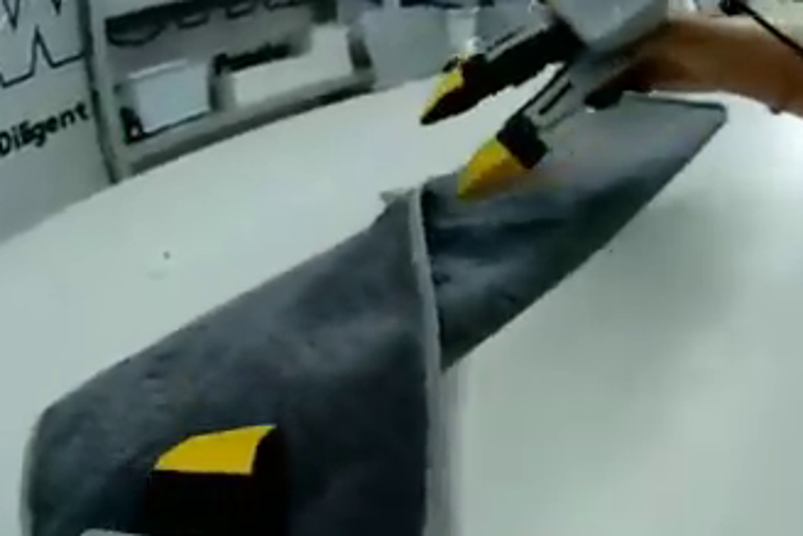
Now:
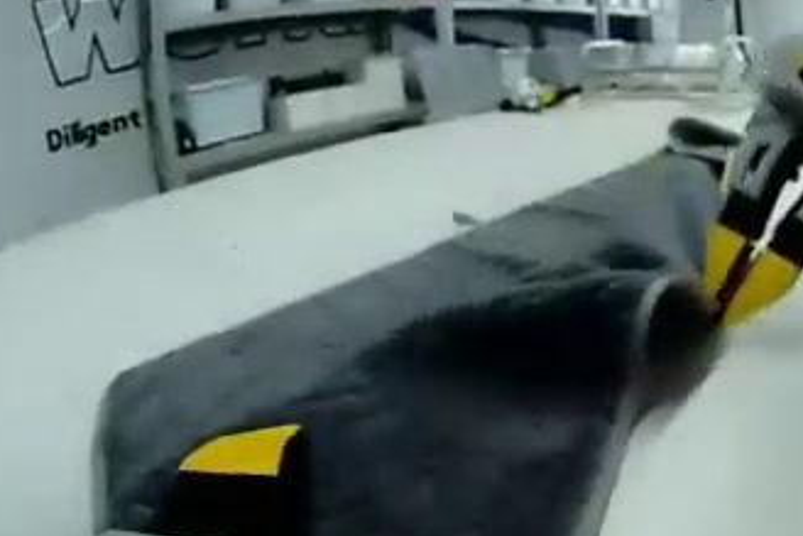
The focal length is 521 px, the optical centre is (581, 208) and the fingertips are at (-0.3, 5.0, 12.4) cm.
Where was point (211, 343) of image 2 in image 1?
[132, 367]
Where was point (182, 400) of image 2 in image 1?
[103, 435]
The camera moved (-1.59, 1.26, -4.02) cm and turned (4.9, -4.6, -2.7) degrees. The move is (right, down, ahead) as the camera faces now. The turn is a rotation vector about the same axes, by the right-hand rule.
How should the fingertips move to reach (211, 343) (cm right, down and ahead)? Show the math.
Same point in image 1: (132, 367)
Lens distortion: too large to triangulate
Estimated depth ≈ 25.8 cm
Right of the camera ≈ -23.2 cm
Down from the camera ≈ 8.5 cm
Offset = (right, down, depth) - fingertips = (-23.2, 8.5, 25.8) - (-0.3, 5.0, 12.4) = (-22.9, 3.5, 13.4) cm
Would the fingertips close on that exact spot? no
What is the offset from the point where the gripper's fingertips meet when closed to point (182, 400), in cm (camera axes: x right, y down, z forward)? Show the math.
Same point in image 1: (103, 435)
Lens distortion: too large to triangulate
Estimated depth ≈ 19.9 cm
Right of the camera ≈ -21.0 cm
Down from the camera ≈ 10.1 cm
Offset = (right, down, depth) - fingertips = (-21.0, 10.1, 19.9) - (-0.3, 5.0, 12.4) = (-20.7, 5.1, 7.5) cm
Would the fingertips close on that exact spot? no
